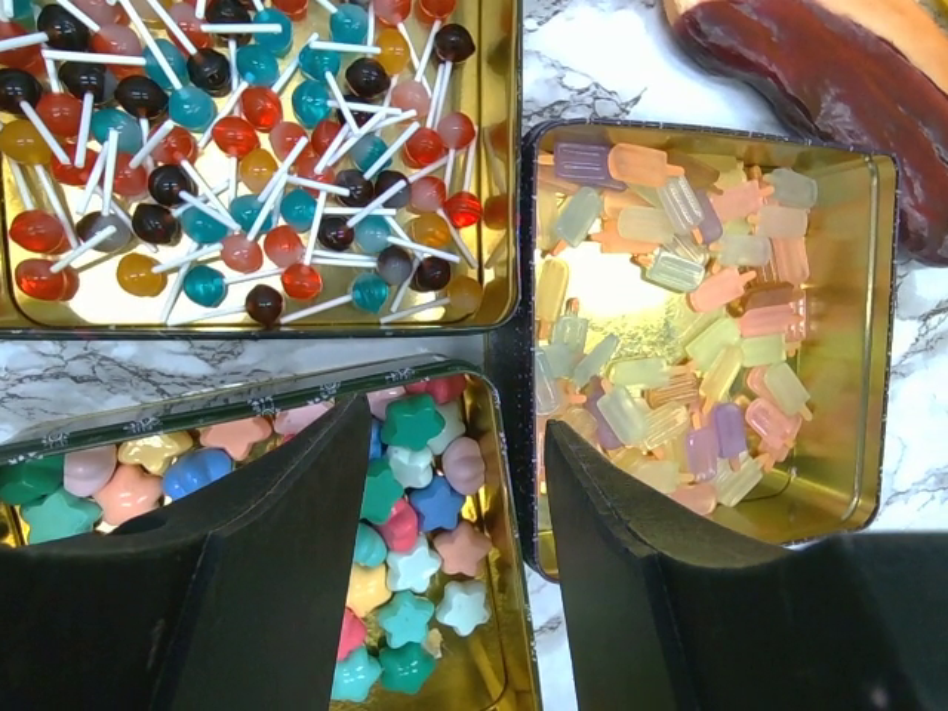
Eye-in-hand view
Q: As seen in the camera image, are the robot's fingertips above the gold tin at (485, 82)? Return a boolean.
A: False
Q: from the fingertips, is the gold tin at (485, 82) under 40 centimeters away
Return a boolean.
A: True
